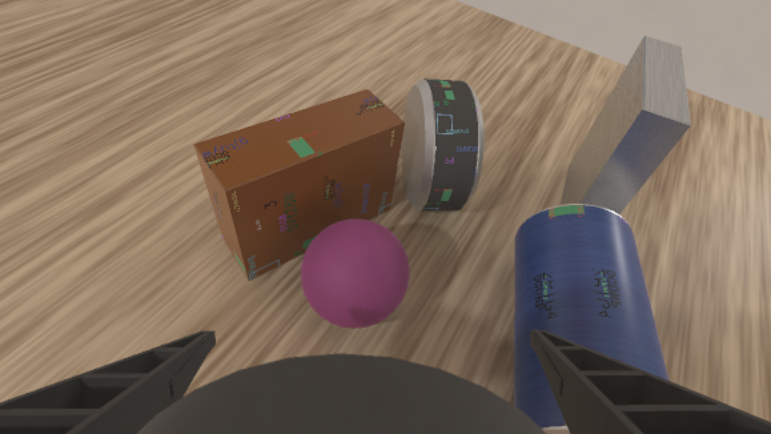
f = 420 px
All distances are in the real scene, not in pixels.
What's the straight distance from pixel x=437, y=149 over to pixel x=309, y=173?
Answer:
About 7.2 cm.
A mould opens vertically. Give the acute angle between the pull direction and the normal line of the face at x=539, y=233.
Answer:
About 55 degrees.
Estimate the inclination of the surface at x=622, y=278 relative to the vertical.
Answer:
About 78 degrees.
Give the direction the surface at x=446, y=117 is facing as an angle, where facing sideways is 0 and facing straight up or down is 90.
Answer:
About 64 degrees.
